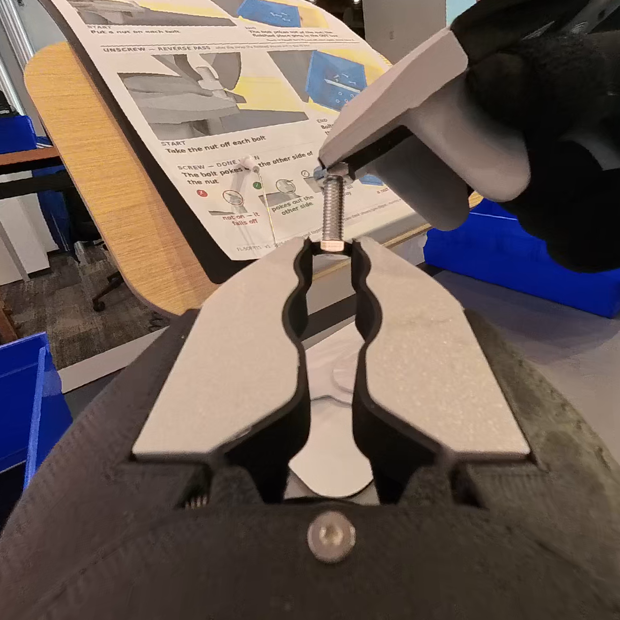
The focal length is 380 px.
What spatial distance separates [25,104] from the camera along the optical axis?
132.14 inches

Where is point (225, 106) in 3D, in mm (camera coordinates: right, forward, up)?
(-63, 280, 158)

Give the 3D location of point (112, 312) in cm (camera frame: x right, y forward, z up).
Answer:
(-125.0, 253.1, 0.9)

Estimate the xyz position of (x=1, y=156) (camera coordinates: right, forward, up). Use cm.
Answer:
(-92.3, 116.4, 47.3)

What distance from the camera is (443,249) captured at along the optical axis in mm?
549

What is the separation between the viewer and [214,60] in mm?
298

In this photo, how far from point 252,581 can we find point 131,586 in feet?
0.047

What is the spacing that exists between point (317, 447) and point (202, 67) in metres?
0.320

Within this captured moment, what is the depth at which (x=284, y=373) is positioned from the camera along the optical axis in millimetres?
78

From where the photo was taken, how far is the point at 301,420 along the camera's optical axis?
7.7cm

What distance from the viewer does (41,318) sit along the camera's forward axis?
262.6 centimetres

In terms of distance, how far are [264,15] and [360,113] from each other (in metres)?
0.340

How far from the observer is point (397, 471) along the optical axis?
2.93 inches

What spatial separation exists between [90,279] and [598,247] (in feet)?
11.691

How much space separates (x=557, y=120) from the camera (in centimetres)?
11.3

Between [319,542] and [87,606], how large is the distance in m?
0.027

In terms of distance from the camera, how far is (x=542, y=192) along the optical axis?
14.6 cm
